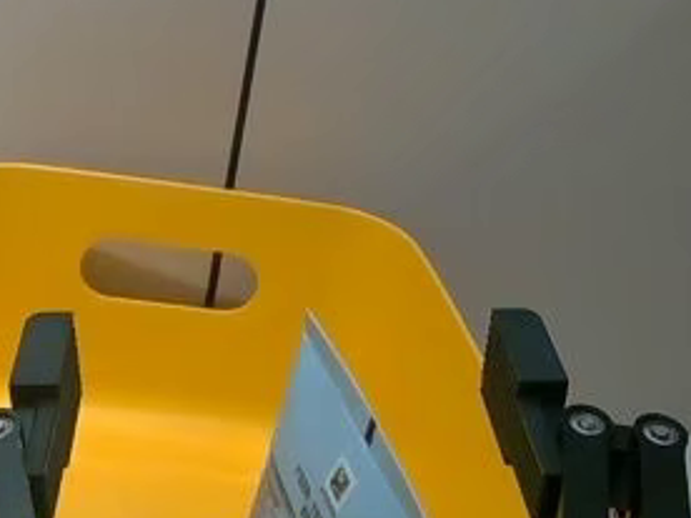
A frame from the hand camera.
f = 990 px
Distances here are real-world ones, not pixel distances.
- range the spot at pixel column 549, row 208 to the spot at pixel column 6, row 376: 27.0 cm
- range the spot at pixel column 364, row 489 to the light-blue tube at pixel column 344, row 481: 0.6 cm
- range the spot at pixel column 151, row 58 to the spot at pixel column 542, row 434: 30.2 cm
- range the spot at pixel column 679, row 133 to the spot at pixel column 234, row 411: 25.0 cm
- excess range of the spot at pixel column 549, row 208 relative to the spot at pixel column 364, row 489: 31.0 cm
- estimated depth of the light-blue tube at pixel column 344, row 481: 18.8 cm
